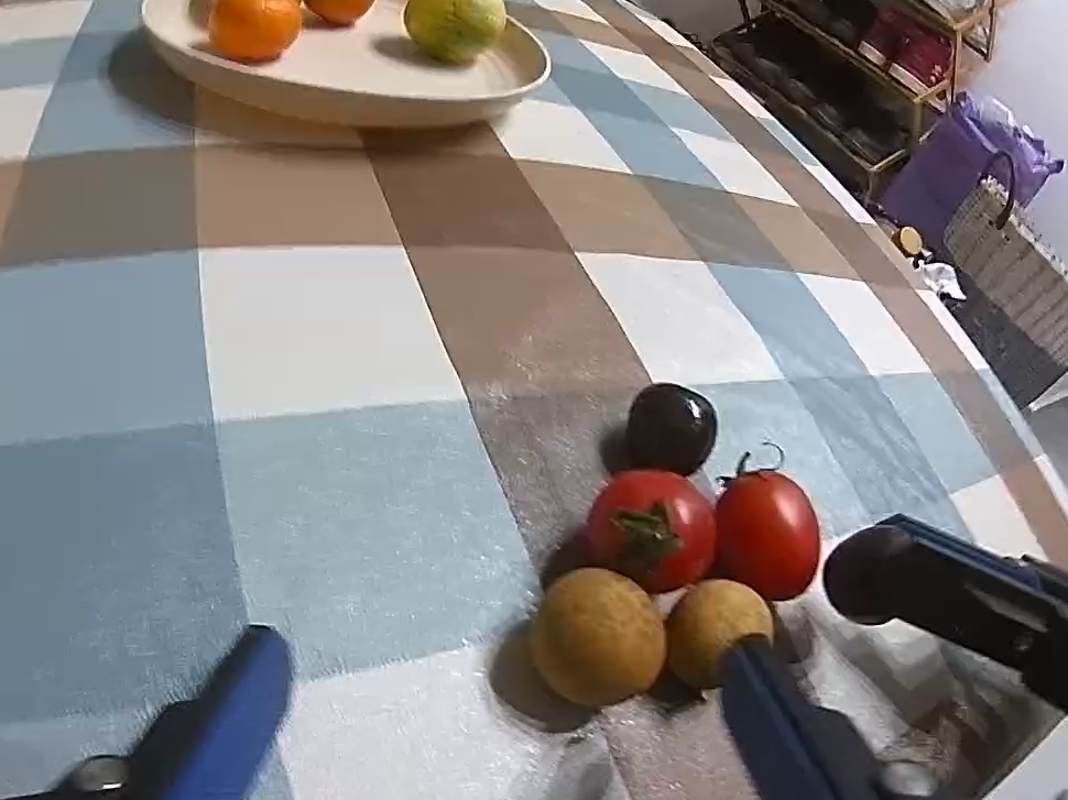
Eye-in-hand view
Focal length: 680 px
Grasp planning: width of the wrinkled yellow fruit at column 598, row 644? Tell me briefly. About 1.0 inches.
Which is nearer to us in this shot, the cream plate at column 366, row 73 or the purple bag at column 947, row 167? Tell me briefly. The cream plate is nearer.
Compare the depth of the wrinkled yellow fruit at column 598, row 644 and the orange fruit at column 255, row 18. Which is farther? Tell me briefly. It would be the orange fruit.
